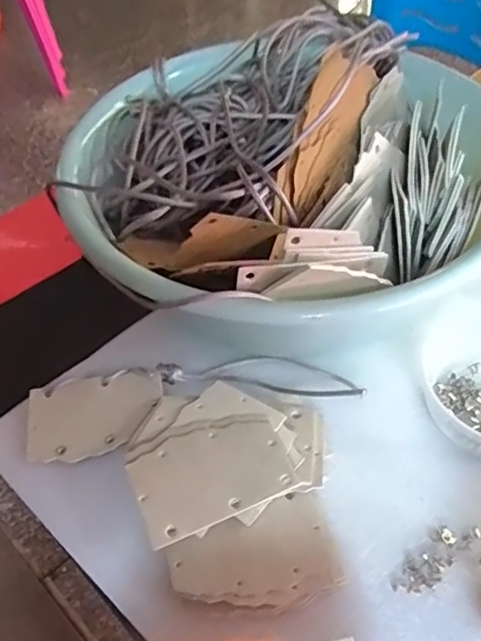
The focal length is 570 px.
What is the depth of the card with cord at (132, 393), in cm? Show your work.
Edges: (28, 459), (349, 381)
Physical size ≈ 21.3 cm
Size in pixels = √((349 - 28)² + (459 - 381)²) = 330 px
Depth = focal length · physical size / size in pixels = 570 · 21.3 / 330 = 36.8 cm
